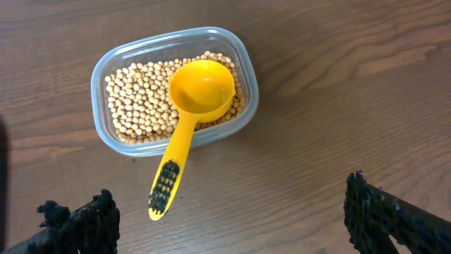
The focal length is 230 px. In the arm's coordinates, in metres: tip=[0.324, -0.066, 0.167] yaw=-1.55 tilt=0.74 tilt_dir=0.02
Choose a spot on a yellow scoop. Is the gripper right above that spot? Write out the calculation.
Yellow scoop: pixel (201, 89)
Going straight down, the gripper lands at: (222, 204)
Error right in the image ≈ -0.025 m
Error up in the image ≈ 0.117 m
Image right, in the arm's axes = (cos(yaw), sin(yaw)) = (cos(-1.55), sin(-1.55)) = (0.021, -1.000)
Image up, in the arm's axes = (-sin(yaw), cos(yaw)) = (1.000, 0.021)
Move = error right × image right + error up × image up = -0.025 × (0.021, -1.000) + 0.117 × (1.000, 0.021) = (0.116, 0.027) m
Target = tip + move = (0.324, -0.066) + (0.116, 0.027) = (0.440, -0.039) m
Distance to move = √(0.116² + 0.027²) = 0.119 m
Lined up (within 0.02 m)? 0.119 ≥ 0.02, so no
